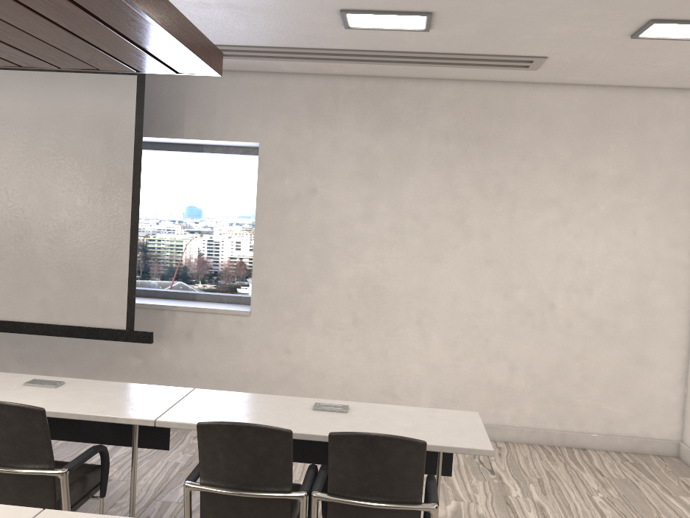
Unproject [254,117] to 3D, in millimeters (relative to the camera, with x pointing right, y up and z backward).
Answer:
(-759, 1184, -5450)

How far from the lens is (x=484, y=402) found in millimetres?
5417

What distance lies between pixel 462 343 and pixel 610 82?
236cm

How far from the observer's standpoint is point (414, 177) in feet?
17.6

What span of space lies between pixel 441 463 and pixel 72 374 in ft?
12.6

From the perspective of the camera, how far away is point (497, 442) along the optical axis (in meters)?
5.36

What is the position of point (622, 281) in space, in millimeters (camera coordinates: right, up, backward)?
(2234, -177, -5270)

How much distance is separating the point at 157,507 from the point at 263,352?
1.89 metres

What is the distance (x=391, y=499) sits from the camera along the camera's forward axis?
8.43 feet

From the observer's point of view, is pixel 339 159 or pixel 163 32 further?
pixel 339 159

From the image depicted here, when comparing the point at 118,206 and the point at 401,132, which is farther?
the point at 401,132

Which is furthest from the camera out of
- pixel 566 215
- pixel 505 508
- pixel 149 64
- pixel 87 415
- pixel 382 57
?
pixel 566 215

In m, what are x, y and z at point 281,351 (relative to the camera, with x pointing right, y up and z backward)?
(-0.54, -0.79, -5.54)

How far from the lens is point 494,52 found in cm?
442

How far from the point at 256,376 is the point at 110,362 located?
1.30 meters

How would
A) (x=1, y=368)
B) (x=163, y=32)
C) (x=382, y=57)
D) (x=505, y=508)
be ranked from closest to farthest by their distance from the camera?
(x=163, y=32) → (x=505, y=508) → (x=382, y=57) → (x=1, y=368)

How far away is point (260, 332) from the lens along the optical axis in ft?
18.2

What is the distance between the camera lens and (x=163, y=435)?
139 inches

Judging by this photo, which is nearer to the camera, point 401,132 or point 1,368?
point 401,132

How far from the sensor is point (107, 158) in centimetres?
492

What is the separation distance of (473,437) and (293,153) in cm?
315

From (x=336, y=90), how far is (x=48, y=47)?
2.70m

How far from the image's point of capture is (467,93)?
529 centimetres
